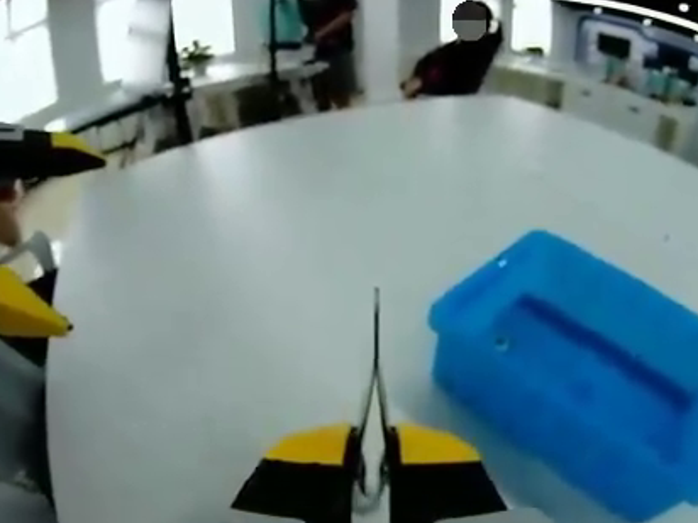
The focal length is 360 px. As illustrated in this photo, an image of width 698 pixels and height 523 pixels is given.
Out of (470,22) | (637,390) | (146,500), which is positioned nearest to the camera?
(146,500)

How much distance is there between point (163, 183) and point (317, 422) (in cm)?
43.0

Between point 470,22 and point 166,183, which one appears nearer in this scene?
point 166,183

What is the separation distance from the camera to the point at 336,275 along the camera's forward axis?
0.28m

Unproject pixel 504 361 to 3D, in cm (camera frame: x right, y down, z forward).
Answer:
(6.5, 4.3, 13.8)

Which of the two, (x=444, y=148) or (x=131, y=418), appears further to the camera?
(x=444, y=148)

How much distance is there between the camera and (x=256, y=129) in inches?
26.03

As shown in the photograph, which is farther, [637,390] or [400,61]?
[400,61]

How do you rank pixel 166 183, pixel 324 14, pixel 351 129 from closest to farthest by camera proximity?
pixel 166 183 → pixel 351 129 → pixel 324 14

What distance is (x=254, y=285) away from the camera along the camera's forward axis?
10.75 inches

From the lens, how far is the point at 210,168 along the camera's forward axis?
1.636 ft

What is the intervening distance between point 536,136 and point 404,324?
575mm

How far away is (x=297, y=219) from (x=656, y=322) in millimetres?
323

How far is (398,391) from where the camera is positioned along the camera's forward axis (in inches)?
7.55

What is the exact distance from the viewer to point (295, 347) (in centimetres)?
22.2

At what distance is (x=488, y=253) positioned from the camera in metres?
0.30

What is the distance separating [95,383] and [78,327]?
2.81 inches

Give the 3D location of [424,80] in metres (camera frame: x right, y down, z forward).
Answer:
(0.378, -0.928, 1.645)

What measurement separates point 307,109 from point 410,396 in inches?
93.74

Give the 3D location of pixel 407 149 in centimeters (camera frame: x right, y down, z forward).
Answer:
(8.8, -17.0, 52.2)

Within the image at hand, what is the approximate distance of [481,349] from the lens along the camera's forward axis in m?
0.14

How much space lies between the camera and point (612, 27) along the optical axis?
3402mm

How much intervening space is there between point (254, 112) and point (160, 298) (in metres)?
2.46
